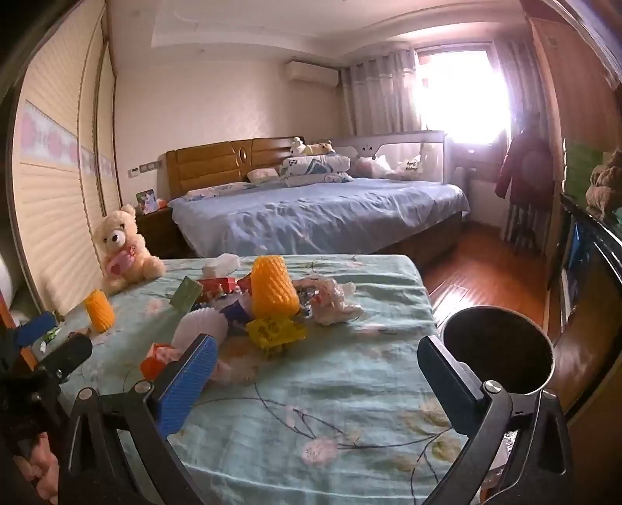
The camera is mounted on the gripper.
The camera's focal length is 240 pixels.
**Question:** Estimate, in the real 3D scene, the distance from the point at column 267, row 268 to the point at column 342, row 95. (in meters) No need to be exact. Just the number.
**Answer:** 3.6

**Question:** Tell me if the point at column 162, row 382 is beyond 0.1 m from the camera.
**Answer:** no

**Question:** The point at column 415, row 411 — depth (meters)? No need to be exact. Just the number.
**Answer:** 0.2

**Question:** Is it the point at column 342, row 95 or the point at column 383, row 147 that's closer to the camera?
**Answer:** point at column 383, row 147

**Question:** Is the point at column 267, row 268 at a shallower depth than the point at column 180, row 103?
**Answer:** yes

